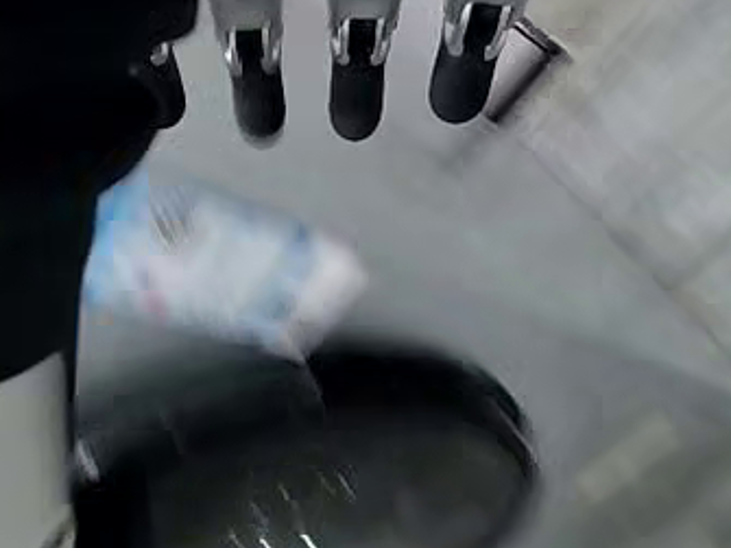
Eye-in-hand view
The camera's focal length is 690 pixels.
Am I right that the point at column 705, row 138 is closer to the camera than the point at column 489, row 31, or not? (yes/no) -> no
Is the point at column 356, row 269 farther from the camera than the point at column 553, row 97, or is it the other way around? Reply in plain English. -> The point at column 553, row 97, by depth.
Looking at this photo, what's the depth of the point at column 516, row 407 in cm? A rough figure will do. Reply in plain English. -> Roughly 38cm from the viewpoint.
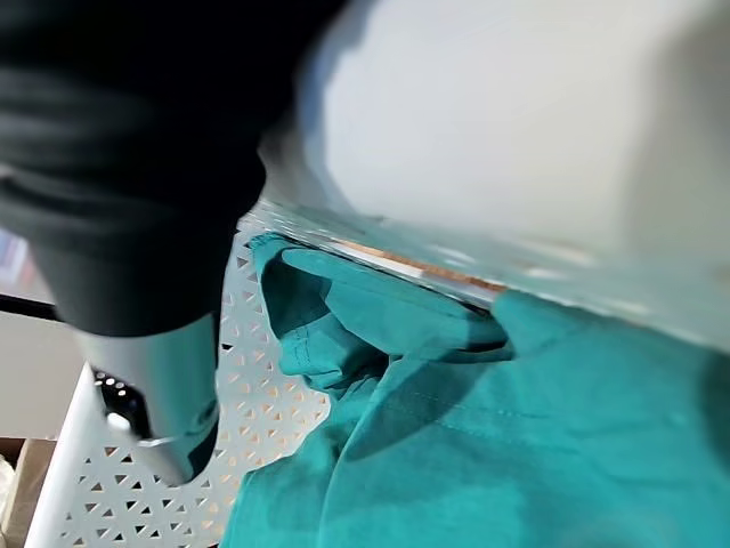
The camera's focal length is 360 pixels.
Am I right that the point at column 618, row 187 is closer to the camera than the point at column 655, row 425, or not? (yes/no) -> yes
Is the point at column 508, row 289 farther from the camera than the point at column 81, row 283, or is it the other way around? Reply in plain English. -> The point at column 508, row 289, by depth.
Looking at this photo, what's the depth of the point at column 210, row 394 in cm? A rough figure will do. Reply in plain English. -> Roughly 7cm from the viewpoint.
